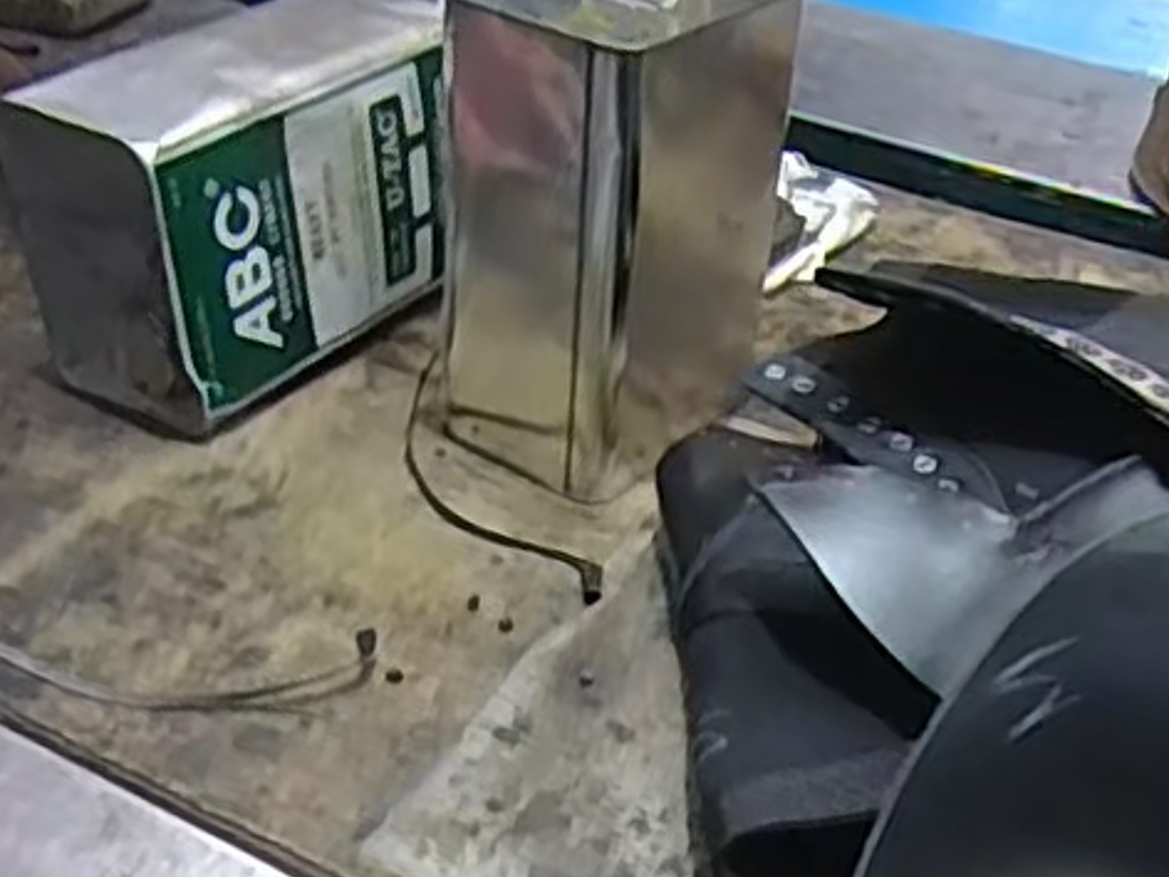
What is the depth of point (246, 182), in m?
0.685
